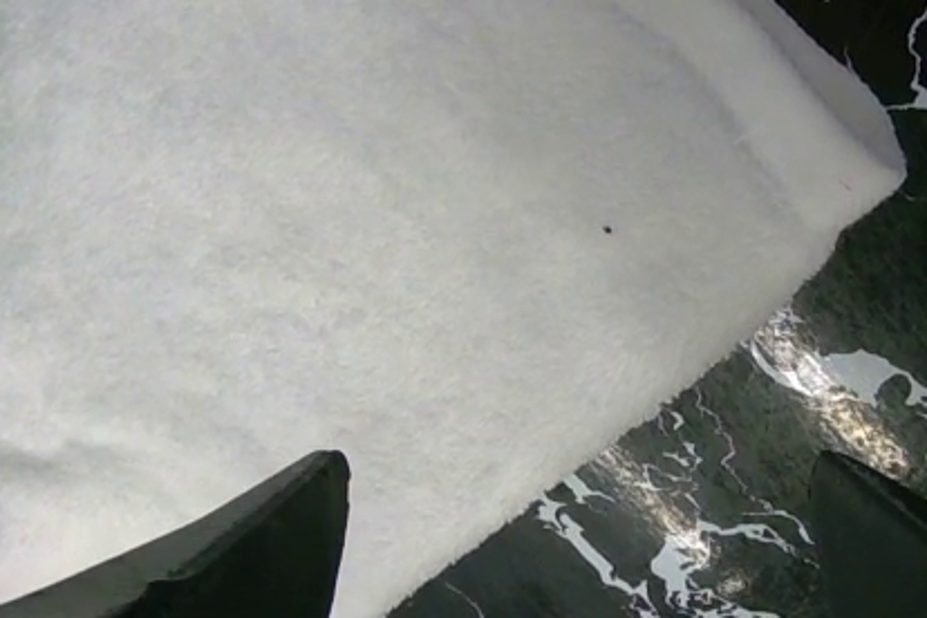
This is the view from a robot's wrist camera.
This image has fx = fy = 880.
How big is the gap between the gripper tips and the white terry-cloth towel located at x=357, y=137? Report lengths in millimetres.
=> Roughly 112 mm.
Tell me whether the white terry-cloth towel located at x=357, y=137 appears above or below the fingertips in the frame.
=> Above.
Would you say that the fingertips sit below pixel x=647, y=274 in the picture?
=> Yes.
